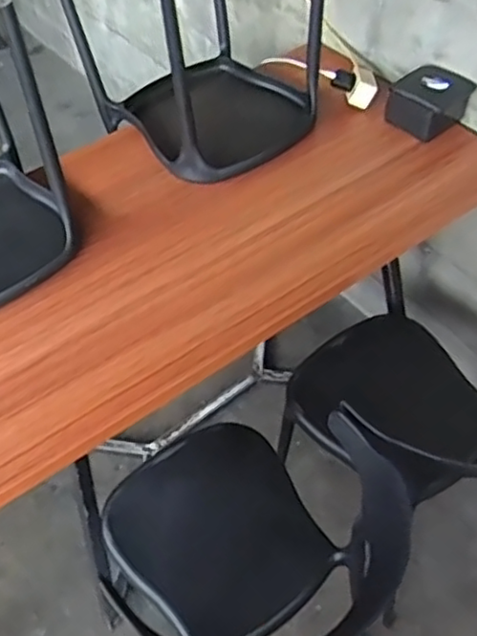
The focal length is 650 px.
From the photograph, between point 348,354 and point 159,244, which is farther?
point 348,354

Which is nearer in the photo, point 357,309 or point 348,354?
point 348,354

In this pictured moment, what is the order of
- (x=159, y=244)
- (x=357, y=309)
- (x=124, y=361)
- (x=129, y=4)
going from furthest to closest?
(x=129, y=4) → (x=357, y=309) → (x=159, y=244) → (x=124, y=361)

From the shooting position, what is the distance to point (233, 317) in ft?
3.51

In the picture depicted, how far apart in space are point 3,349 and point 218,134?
0.75 meters

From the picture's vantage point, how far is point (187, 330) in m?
1.05

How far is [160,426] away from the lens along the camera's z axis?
1762 mm

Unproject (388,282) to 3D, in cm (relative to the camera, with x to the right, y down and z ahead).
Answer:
(33.2, -8.0, 147.0)

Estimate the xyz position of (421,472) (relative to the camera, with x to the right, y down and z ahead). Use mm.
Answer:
(259, 220, 954)

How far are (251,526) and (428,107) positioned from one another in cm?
86.2

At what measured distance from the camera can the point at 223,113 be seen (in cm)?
147.9

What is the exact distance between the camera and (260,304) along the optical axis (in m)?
1.08

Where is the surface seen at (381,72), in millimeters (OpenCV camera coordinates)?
(320, -554, 1462)

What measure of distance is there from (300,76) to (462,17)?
1.123ft

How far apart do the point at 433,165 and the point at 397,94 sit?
0.17 metres

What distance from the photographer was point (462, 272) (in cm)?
158.0

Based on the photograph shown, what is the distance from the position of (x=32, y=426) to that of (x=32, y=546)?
86.9 cm

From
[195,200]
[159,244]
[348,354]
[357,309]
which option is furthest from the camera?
[357,309]

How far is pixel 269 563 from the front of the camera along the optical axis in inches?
46.16

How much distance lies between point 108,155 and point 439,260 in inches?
33.41

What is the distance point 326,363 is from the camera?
1350 millimetres

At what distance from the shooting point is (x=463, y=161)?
1.33 m

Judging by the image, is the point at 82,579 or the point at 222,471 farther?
the point at 82,579
